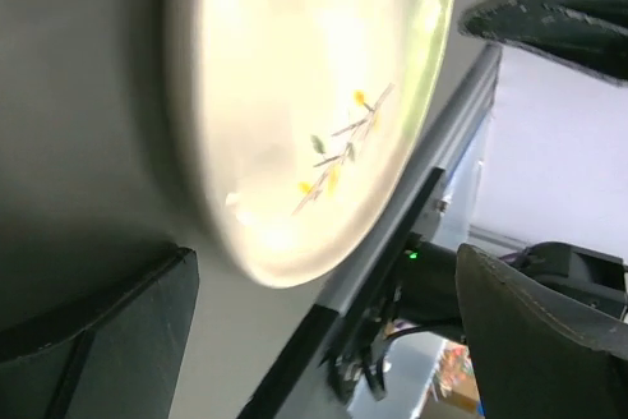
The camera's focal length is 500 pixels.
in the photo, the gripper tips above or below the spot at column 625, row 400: above
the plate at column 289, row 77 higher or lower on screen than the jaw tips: higher
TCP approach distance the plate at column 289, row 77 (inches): 2.2
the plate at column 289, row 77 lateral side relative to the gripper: left
